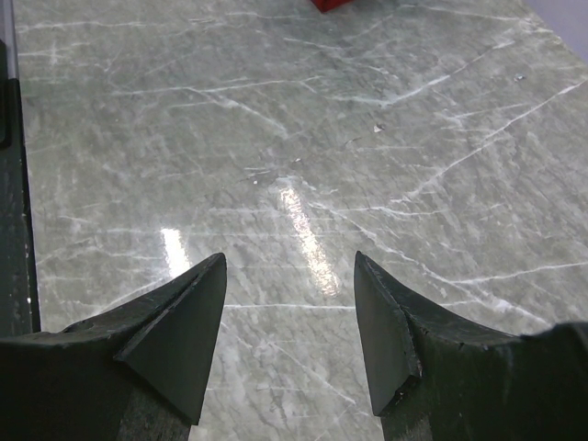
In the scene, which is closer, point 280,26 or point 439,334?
point 439,334

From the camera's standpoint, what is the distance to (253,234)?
0.388m

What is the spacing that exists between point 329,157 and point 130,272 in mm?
251

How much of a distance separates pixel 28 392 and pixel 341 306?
1.053ft

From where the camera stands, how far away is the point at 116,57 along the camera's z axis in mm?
506

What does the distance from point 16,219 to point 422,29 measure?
1.854 feet

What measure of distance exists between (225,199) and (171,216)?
0.063 meters

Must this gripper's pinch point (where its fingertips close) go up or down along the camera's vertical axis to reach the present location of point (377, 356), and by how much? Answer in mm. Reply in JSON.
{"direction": "down", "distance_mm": 21}

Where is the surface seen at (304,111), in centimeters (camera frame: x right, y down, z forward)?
(0.4, -13.3, 45.0)

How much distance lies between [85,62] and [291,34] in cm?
29.4

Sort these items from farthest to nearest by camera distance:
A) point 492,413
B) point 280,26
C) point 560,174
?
point 280,26, point 560,174, point 492,413

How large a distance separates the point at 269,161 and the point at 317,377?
0.779ft

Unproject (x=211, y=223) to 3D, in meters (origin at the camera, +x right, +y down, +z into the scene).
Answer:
(-0.098, 0.006, 0.396)

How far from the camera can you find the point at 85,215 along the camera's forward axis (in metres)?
0.408

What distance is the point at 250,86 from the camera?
47.1 centimetres

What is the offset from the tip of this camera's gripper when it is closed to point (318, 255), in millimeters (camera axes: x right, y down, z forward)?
(23, 20, 226)

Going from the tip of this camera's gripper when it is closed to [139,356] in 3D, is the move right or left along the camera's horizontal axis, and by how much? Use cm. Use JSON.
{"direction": "left", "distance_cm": 2.7}

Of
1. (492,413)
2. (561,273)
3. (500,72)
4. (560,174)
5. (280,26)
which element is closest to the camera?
(492,413)

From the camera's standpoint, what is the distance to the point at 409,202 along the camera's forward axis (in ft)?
1.291

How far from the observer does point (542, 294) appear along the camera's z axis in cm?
34.8

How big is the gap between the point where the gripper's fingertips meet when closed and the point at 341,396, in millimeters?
226

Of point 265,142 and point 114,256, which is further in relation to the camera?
point 265,142

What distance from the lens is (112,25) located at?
1.752 ft

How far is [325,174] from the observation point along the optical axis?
0.413 meters

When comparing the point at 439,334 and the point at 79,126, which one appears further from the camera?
the point at 79,126

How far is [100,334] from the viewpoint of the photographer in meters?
0.068

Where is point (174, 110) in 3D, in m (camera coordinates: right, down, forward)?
(-0.163, -0.138, 0.462)
